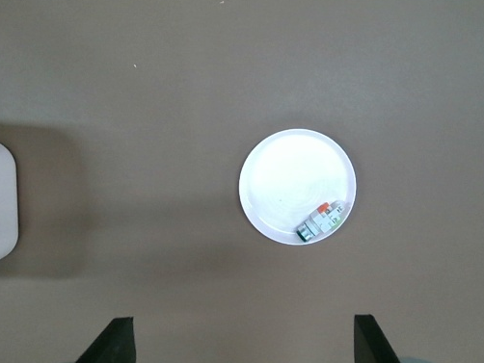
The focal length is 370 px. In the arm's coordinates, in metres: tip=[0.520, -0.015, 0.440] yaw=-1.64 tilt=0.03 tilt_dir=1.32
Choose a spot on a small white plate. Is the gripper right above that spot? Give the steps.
Small white plate: at (298, 170)
Where the gripper would land: (267, 194)
Gap right in the image ≈ 0.050 m
Gap up in the image ≈ 0.037 m
Image right, in the arm's axes = (cos(yaw), sin(yaw)) = (cos(-1.64), sin(-1.64)) = (-0.069, -0.998)
Image up, in the arm's axes = (-sin(yaw), cos(yaw)) = (0.998, -0.069)
Move = gap right × image right + gap up × image up = 0.050 × (-0.069, -0.998) + 0.037 × (0.998, -0.069) = (0.033, -0.052) m
Goal = tip + move = (0.520, -0.015) + (0.033, -0.052) = (0.553, -0.067) m
Length of the move = √(0.033² + (-0.052)²) = 0.062 m
Lined up (within 0.02 m)? 0.062 ≥ 0.02, so no
